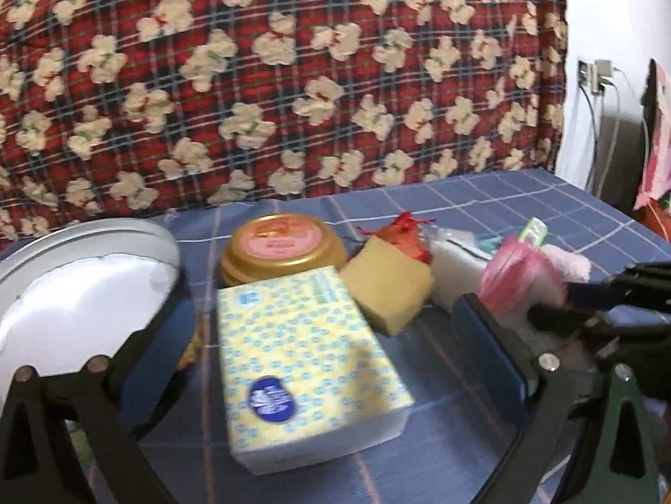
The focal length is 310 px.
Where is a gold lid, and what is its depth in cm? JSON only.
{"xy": [274, 245], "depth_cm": 27.2}
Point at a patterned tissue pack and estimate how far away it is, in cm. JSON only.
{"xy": [313, 389], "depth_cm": 13.7}
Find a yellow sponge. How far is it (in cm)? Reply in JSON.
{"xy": [390, 284], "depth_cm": 23.6}
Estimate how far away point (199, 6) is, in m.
0.320
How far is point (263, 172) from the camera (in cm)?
46.6
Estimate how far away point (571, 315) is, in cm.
12.3
